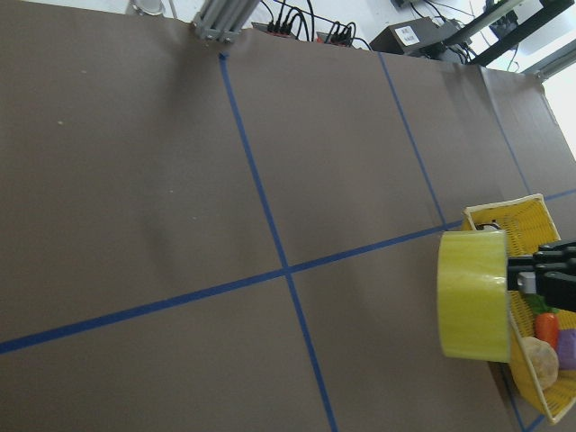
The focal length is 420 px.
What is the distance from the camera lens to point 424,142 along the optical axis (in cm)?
87.3

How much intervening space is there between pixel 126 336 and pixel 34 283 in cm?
10.4

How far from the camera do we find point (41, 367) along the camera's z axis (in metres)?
0.392

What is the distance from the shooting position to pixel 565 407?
0.728 m

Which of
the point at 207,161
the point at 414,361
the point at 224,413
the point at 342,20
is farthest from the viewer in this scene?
the point at 342,20

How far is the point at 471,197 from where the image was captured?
2.952 feet

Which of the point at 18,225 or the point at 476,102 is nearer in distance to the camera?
the point at 18,225

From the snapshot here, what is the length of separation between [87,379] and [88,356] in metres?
0.021

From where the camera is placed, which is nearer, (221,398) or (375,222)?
(221,398)

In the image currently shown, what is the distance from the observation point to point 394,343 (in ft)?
2.111

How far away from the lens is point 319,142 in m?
0.701

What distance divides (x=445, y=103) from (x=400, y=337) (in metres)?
0.590

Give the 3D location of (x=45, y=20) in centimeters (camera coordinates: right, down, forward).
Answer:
(-29.8, -24.3, 50.9)

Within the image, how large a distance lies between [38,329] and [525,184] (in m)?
1.084

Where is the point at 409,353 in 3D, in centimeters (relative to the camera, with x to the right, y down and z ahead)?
(18.9, 21.2, 65.2)

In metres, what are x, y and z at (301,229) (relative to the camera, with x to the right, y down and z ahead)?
(0.021, 0.017, 0.620)

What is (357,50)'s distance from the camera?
0.853 metres

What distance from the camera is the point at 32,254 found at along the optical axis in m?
0.420

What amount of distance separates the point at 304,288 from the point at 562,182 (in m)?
0.987

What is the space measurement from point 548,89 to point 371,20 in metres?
0.704

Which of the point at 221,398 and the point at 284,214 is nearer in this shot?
the point at 221,398

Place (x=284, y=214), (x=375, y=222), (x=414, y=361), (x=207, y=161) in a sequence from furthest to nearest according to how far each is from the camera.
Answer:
(x=375, y=222)
(x=414, y=361)
(x=284, y=214)
(x=207, y=161)

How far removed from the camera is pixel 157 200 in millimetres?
512
